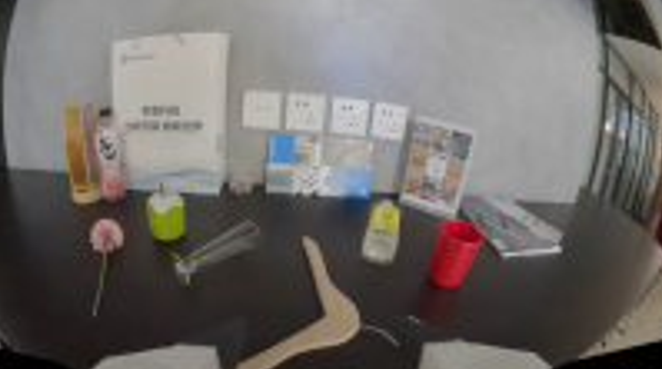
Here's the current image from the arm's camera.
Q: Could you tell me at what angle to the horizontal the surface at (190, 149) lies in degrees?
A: 87
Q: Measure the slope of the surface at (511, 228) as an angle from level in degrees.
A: 1
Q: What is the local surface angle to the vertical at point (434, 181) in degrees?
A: 3
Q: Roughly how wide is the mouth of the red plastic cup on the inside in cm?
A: 5.8
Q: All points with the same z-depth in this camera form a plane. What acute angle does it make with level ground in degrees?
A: 69
